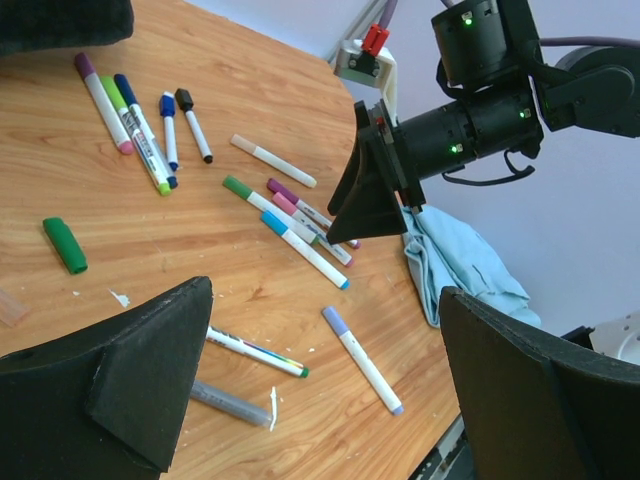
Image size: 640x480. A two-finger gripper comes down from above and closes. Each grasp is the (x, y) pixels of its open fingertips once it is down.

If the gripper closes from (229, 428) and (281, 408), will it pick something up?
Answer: No

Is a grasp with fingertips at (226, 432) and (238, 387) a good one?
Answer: Yes

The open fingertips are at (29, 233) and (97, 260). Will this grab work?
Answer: No

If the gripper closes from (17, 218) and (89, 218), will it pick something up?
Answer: No

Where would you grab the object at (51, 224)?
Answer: [[37, 254], [90, 241]]

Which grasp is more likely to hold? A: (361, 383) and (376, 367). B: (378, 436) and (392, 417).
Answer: A

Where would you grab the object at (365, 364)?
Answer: [[352, 379], [371, 353]]

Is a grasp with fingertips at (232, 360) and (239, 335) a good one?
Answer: Yes

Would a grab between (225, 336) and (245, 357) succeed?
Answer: No

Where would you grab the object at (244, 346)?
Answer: [[257, 375], [262, 341]]

